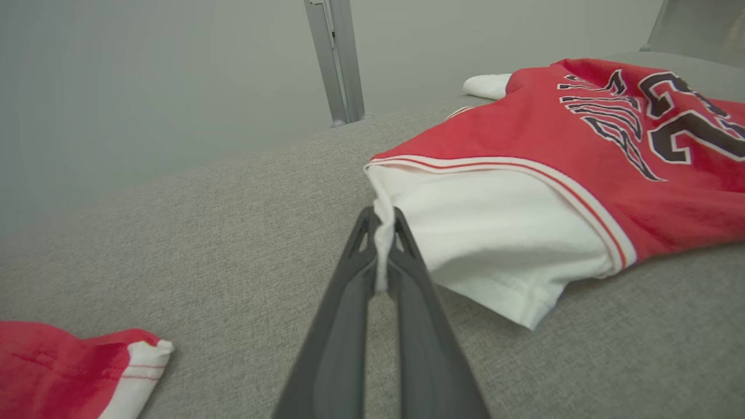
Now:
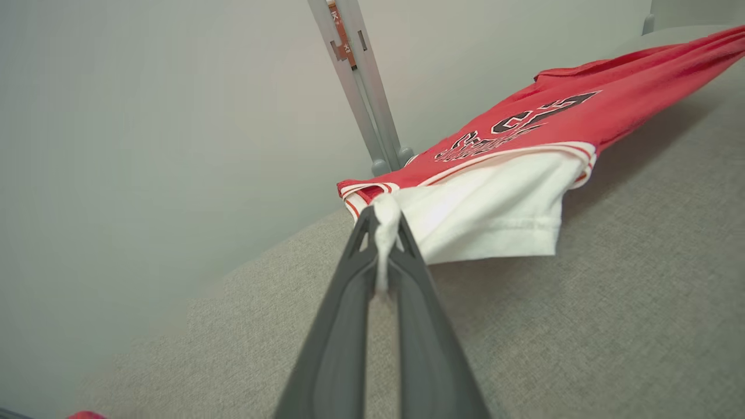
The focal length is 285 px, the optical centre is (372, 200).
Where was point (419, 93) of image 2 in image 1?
[393, 63]
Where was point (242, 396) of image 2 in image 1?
[80, 286]
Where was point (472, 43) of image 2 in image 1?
[458, 25]
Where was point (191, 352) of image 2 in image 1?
[58, 244]
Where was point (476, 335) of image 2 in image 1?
[308, 269]
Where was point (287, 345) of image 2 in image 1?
[141, 250]
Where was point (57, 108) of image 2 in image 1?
out of view
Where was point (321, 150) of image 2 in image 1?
[279, 96]
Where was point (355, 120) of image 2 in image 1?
[321, 73]
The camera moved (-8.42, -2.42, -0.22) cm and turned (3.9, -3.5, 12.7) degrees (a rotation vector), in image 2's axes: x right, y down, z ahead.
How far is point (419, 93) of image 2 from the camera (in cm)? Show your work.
Same point in image 1: (393, 63)
Lens distortion: small
Without the rotation = (393, 63) rotated by (-3.9, 3.5, -12.7) degrees = (382, 83)
Shift in x = 382 − 419 = -37 px
Pixels from centre = 382 − 372 = 10 px
Depth = (focal length × move right − pixels from centre × move ahead) ÷ shift = (285 × (-8.42) − 10 × (-0.22)) ÷ (-37) = (-2399.7 − (-2.2)) ÷ (-37) = -2397.5 ÷ (-37) = 64.8 cm
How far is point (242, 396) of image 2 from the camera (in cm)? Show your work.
Same point in image 1: (80, 286)
Lens distortion: too large to triangulate
Depth ≈ 20.4 cm
